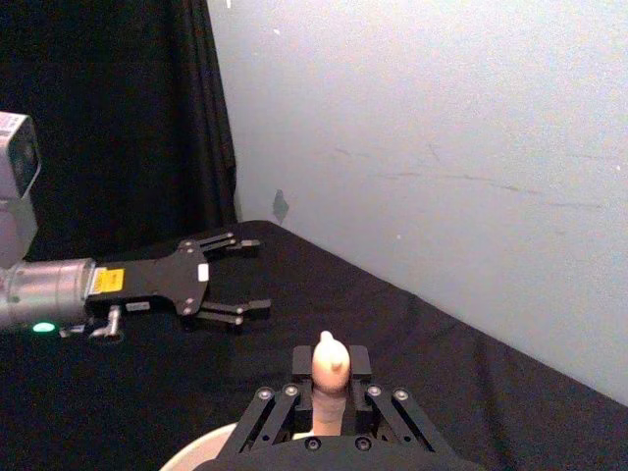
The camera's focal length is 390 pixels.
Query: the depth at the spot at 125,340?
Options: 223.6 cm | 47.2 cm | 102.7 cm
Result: 47.2 cm
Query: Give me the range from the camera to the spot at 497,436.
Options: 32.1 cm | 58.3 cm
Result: 32.1 cm
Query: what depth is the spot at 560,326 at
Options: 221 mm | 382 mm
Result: 382 mm
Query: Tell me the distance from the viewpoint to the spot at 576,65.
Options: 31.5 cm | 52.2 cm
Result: 31.5 cm
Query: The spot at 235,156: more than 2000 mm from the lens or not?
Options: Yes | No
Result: No
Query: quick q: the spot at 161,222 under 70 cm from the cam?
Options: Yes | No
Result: No
